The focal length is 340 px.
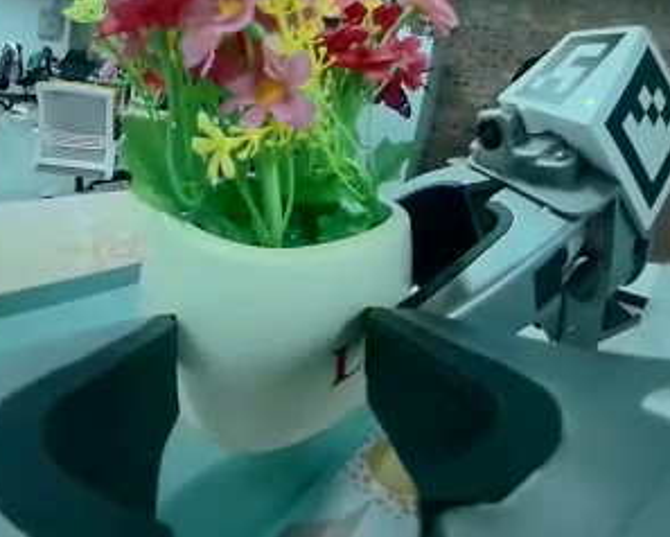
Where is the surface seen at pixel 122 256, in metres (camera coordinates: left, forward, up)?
(0.221, 0.323, 0.001)

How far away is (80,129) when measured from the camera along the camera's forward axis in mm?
1441

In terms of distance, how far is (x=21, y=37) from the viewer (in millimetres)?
2931

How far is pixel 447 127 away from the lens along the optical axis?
2.614 metres

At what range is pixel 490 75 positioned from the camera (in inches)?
91.45

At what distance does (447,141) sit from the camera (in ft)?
8.720

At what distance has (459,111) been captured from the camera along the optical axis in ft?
8.300

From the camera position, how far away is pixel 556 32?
6.536ft

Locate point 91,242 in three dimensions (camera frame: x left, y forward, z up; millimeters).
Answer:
(265, 322, 13)

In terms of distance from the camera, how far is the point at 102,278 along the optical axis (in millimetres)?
272

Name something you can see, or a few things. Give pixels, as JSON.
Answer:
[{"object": "pot", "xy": [265, 337]}]
